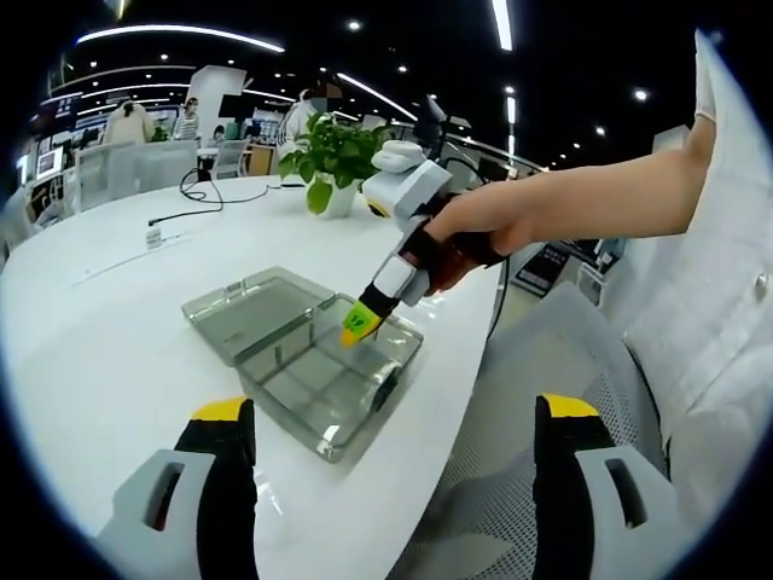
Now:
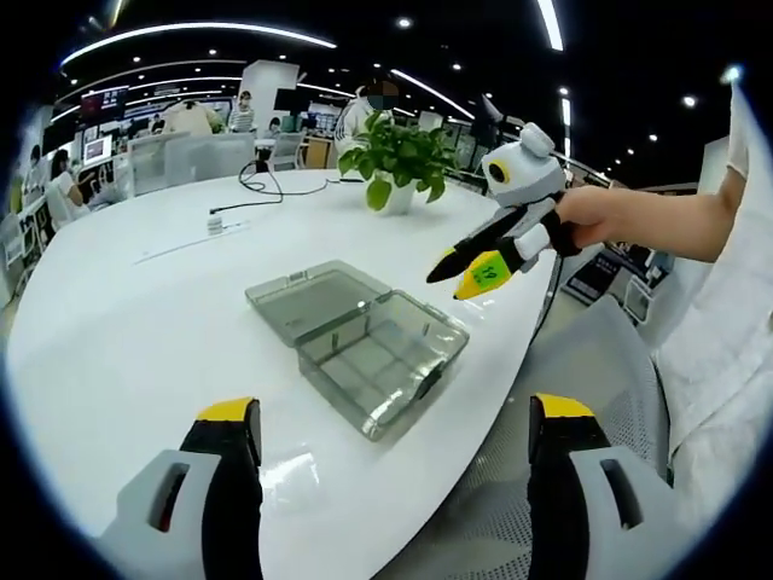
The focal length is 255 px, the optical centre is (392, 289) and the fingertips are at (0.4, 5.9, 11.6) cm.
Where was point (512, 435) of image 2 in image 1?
[483, 434]
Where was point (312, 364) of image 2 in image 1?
[254, 384]
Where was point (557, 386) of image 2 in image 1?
[523, 379]
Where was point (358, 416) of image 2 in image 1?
[310, 437]
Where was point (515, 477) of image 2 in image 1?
[490, 473]
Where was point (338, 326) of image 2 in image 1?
[281, 338]
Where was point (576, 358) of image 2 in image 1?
[540, 348]
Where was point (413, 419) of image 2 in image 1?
[373, 433]
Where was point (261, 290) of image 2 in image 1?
[198, 305]
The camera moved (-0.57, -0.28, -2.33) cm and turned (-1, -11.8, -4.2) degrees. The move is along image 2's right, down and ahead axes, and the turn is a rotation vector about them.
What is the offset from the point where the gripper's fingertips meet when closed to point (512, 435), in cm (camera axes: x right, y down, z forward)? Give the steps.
Same point in image 1: (483, 434)
Lens distortion: too large to triangulate
Depth ~ 22.2 cm
Right of the camera ~ 13.1 cm
Down from the camera ~ 15.9 cm
From the fingertips = (right, down, depth) - fingertips = (13.1, 15.9, 22.2) - (0.4, 5.9, 11.6) = (12.7, 10.0, 10.6) cm
Between the fingers? no
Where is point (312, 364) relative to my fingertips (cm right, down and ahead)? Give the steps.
Same point in image 1: (254, 384)
Lens distortion: too large to triangulate
Depth ~ 21.2 cm
Right of the camera ~ -7.1 cm
Down from the camera ~ 6.7 cm
From the fingertips = (right, down, depth) - fingertips = (-7.1, 6.7, 21.2) - (0.4, 5.9, 11.6) = (-7.5, 0.8, 9.6) cm
Between the fingers? no
